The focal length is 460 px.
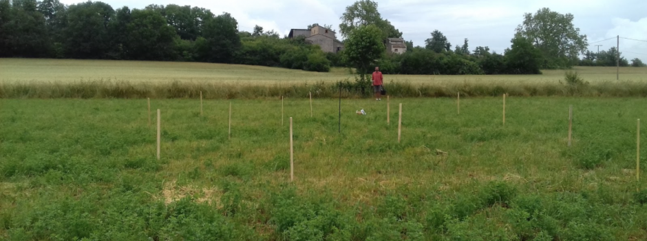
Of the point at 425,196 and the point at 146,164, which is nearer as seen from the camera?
the point at 425,196

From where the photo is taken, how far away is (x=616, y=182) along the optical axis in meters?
6.74

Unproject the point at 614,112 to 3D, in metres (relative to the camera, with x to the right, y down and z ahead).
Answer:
(10.27, -0.28, 16.20)

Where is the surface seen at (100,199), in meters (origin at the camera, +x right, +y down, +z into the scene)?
(-2.86, 1.01, 5.88)

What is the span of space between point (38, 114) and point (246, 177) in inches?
444

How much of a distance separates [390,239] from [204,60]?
64.2m

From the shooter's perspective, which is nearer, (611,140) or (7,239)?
(7,239)

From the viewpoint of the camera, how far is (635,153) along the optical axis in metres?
8.45

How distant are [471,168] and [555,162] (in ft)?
5.39

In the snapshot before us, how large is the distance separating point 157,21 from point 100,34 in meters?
7.40

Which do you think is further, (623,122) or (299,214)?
(623,122)

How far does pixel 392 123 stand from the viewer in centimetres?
1323

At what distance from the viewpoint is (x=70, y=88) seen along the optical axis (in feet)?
74.9

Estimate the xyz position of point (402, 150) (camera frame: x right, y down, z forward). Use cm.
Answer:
(157, 60, 918)

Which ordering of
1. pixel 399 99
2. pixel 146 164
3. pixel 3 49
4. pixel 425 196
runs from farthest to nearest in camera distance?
pixel 3 49, pixel 399 99, pixel 146 164, pixel 425 196

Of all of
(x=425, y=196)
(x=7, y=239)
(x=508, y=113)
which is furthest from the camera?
(x=508, y=113)

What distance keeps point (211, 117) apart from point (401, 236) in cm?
1098

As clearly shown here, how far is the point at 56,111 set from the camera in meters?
15.7

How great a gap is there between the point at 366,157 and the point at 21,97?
2028 centimetres

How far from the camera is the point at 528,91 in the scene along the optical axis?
25.6m

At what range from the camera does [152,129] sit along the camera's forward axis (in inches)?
469

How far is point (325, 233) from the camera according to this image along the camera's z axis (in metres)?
4.70

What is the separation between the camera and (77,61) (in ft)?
175
